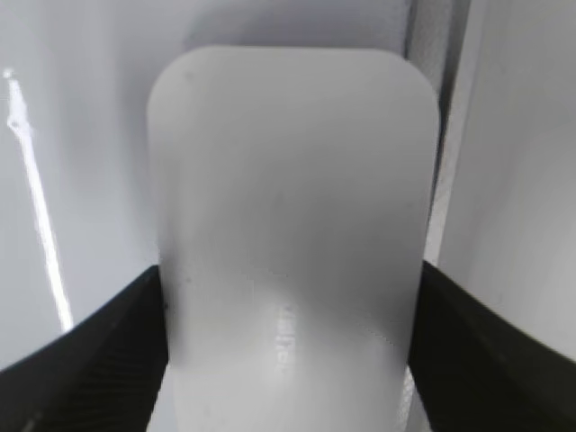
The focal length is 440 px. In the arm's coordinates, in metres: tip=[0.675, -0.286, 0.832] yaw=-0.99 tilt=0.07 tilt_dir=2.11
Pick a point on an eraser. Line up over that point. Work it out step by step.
Eraser: at (288, 180)
Where the gripper would land: (285, 292)
Offset right in the picture ≈ 0.001 m
Offset up in the picture ≈ 0.039 m
Picture right, in the arm's axes = (cos(yaw), sin(yaw)) = (cos(-0.99), sin(-0.99)) = (0.549, -0.836)
Picture up, in the arm's axes = (-sin(yaw), cos(yaw)) = (0.836, 0.549)
Move = offset right × picture right + offset up × picture up = 0.001 × (0.549, -0.836) + 0.039 × (0.836, 0.549) = (0.033, 0.021) m
Target = tip + move = (0.675, -0.286) + (0.033, 0.021) = (0.708, -0.265) m
Distance to move = √(0.033² + 0.021²) = 0.039 m
Lined up before the move (within 0.02 m)? 0.039 ≥ 0.02, so no
